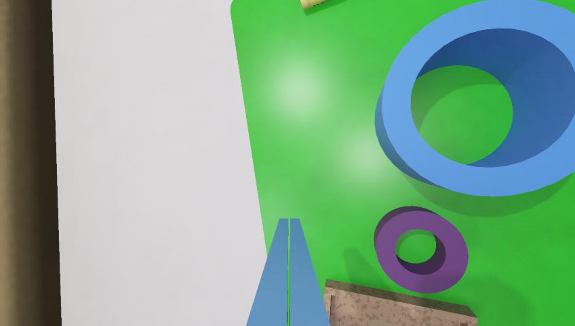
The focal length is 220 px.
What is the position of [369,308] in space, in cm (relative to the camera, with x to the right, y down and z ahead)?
(6.7, 11.8, 18.2)

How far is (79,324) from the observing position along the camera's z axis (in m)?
0.282

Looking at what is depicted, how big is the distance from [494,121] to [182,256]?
0.991 feet

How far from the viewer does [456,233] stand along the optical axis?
0.151m

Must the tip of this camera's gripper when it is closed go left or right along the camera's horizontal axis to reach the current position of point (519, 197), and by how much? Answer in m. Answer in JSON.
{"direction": "right", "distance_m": 0.162}

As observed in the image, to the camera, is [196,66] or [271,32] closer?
[271,32]

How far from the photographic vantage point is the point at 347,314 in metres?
0.187

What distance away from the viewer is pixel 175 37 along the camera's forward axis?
0.240m

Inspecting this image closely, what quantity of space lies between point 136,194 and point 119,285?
4.39 inches

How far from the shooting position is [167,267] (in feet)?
0.797

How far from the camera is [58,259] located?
1.118ft

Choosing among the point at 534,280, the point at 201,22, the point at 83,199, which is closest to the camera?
the point at 534,280

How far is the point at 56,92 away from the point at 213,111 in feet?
0.792

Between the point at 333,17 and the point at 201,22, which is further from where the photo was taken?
the point at 201,22

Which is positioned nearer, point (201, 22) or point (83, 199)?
point (201, 22)

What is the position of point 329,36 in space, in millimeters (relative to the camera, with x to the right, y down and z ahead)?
(36, -110, 194)

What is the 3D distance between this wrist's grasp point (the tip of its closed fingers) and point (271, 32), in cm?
18.3

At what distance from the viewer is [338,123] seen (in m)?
0.192

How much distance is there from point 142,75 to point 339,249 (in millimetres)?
278

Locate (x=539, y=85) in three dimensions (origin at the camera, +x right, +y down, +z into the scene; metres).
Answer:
(0.151, -0.046, 0.134)

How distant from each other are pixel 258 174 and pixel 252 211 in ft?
0.118

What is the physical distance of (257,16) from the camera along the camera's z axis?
0.213m

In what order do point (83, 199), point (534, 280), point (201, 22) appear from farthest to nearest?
point (83, 199), point (201, 22), point (534, 280)

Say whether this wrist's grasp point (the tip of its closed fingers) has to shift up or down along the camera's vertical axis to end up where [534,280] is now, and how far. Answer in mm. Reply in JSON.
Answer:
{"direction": "down", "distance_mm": 52}

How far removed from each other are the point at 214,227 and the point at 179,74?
0.166 metres

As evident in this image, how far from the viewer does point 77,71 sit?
0.927ft

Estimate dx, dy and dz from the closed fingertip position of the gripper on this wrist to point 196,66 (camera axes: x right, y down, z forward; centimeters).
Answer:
(-9.5, -12.9, 12.5)
